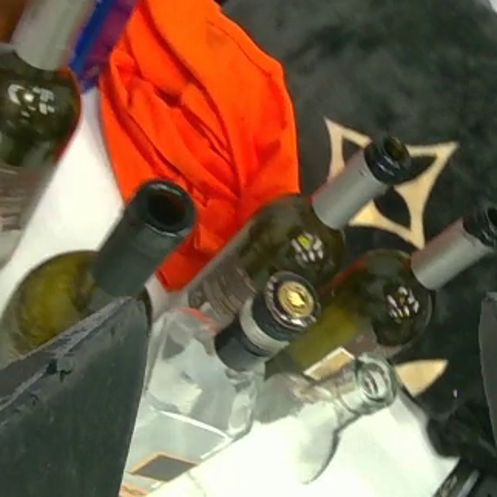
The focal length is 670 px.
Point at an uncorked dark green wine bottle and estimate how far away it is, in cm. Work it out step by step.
Location: (287, 238)
Edges: (277, 197), (327, 281)
Size in pixels = sqrt((327 - 277)^2 + (281 - 197)^2) = 98 px
True size ≈ 6.7 cm
Depth = focal length * true size / size in pixels = 670 * 6.7 / 98 = 45.8 cm
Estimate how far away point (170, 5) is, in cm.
72.5
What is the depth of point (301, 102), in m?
0.667
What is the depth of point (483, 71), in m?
0.645
